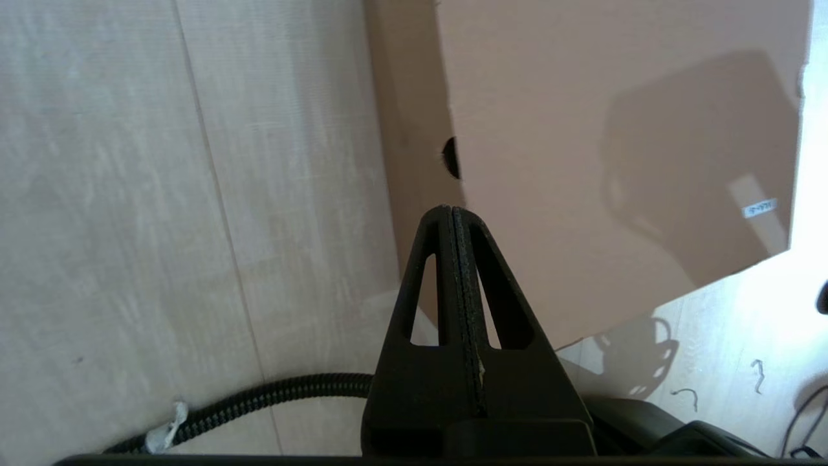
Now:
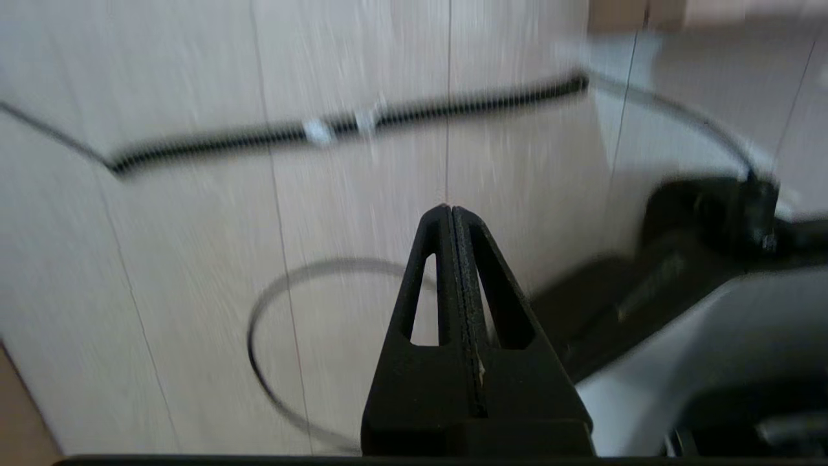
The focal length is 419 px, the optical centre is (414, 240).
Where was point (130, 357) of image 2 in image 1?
out of view
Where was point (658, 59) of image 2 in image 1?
hidden
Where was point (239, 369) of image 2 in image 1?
out of view
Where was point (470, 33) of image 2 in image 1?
[253, 315]
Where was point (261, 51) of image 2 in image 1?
out of view
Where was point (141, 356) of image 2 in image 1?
out of view
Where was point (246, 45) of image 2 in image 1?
out of view
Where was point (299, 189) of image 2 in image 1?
out of view
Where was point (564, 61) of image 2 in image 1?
[365, 305]
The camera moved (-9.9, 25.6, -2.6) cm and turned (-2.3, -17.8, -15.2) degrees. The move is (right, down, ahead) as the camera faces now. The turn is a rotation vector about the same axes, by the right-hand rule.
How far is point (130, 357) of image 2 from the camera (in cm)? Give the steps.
In image 1: out of view, so can't triangulate
Estimated depth ≈ 62.0 cm
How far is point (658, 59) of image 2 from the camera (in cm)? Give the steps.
In image 1: hidden, so can't triangulate
Estimated depth ≈ 46.4 cm
